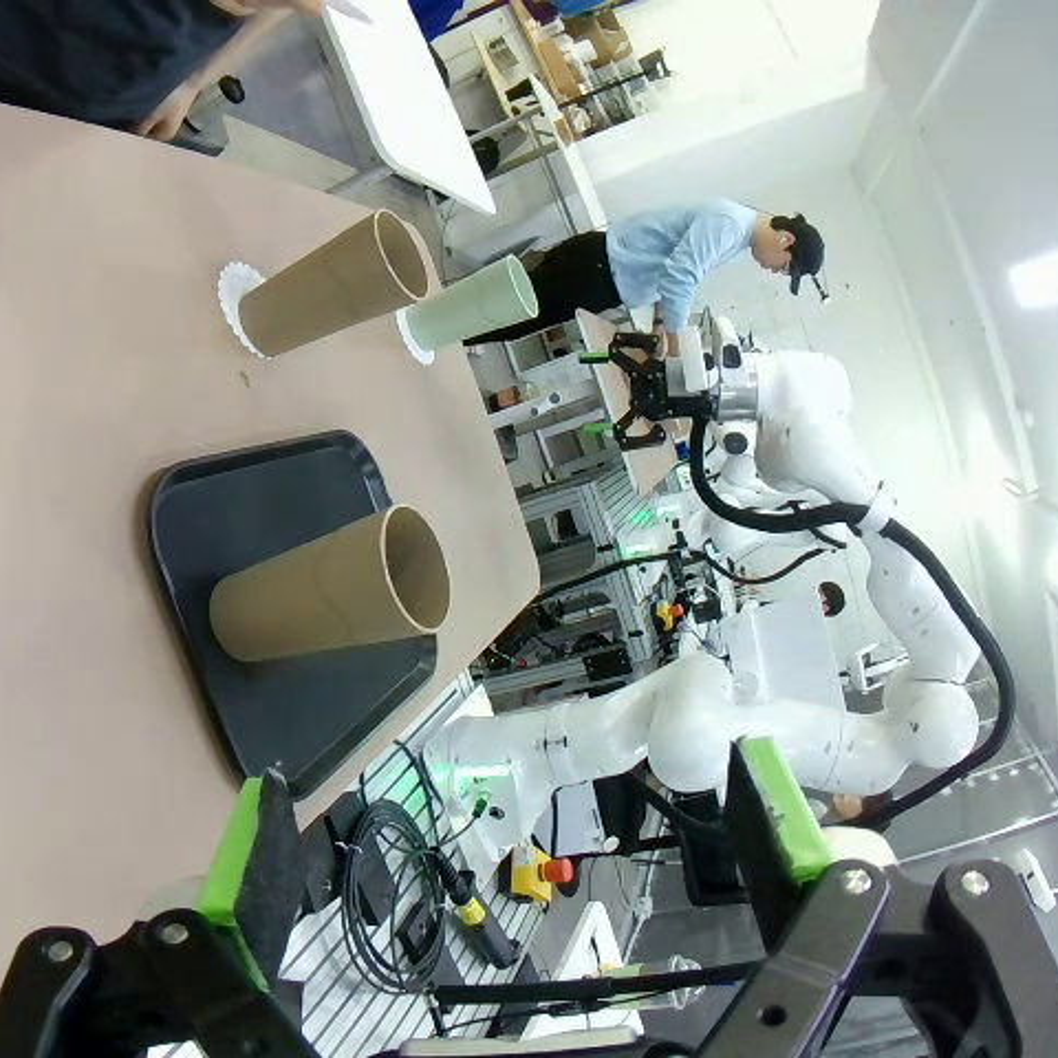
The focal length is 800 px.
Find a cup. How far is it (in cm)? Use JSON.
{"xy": [360, 585], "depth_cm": 48.8}
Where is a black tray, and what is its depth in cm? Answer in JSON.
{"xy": [223, 512], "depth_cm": 60.0}
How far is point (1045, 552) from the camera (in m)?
3.748
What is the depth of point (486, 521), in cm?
107.3
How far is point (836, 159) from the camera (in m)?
4.376
